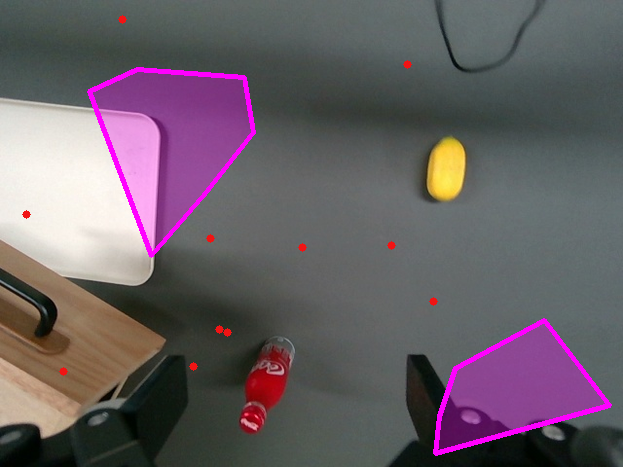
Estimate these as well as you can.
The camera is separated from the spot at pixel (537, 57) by 0.530 m.
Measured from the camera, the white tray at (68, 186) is 0.588 m away.
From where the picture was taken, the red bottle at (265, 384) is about 0.476 m away.
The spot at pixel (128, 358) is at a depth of 0.378 m.
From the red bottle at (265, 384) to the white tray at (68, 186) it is 0.437 m.
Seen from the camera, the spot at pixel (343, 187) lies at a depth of 0.567 m.
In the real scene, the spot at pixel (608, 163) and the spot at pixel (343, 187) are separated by 0.391 m, point to point.
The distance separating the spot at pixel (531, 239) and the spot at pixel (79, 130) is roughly 0.713 m.
